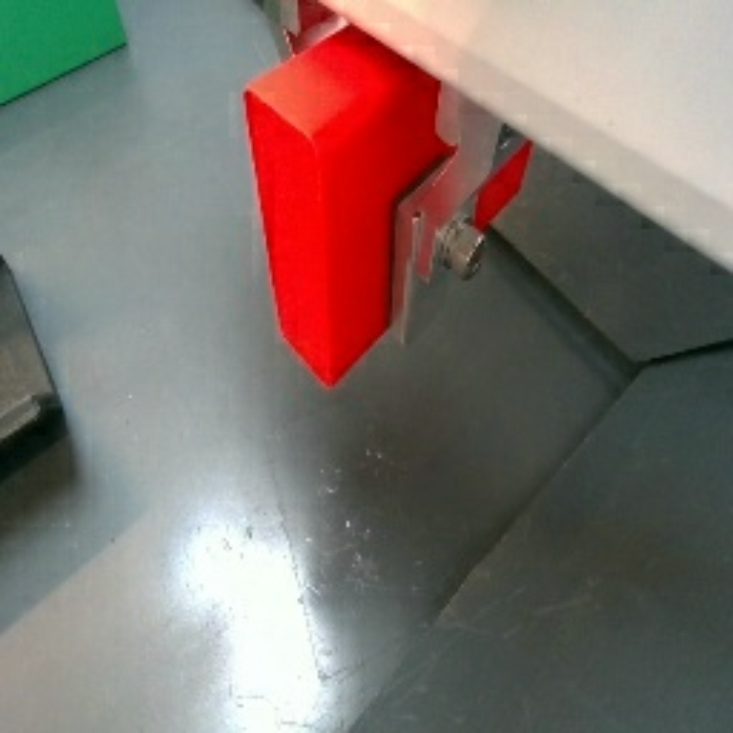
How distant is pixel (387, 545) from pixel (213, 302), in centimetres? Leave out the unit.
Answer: 12.0
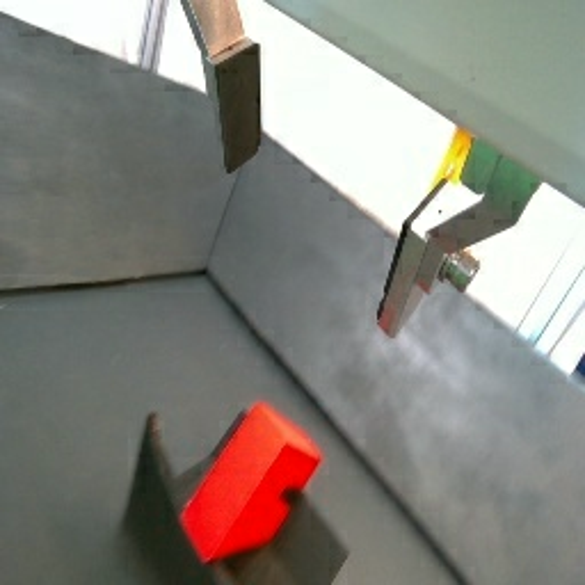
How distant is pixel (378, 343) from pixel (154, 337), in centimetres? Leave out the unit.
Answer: 25.5
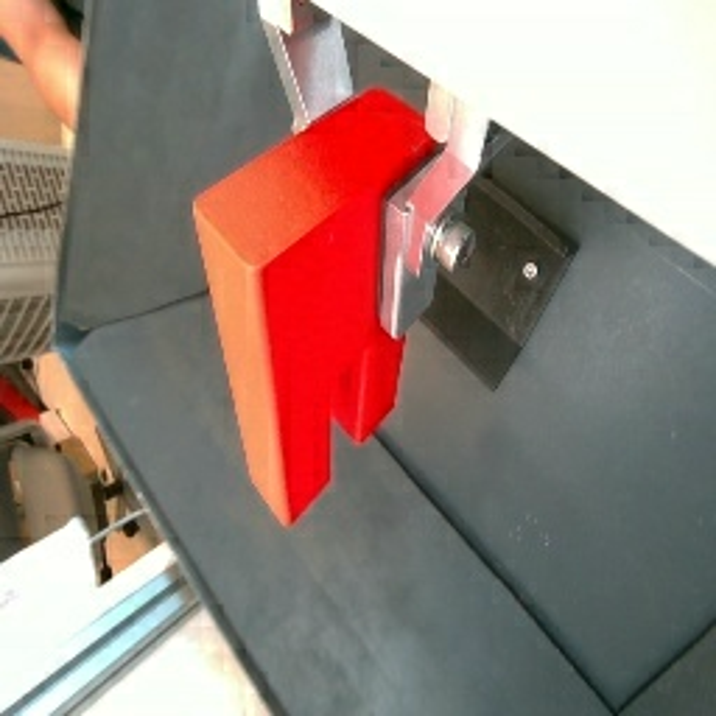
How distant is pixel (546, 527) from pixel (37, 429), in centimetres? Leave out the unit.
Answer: 204.7
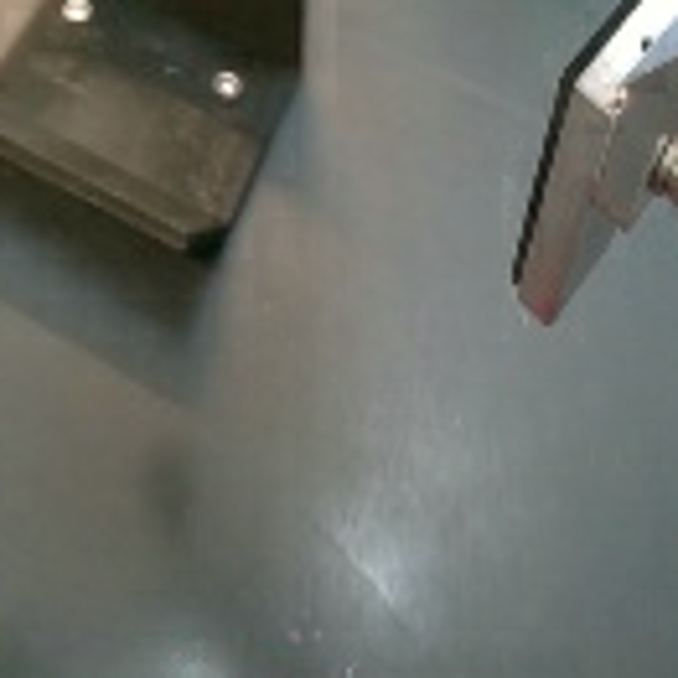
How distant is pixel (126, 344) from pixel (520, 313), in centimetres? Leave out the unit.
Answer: 15.2
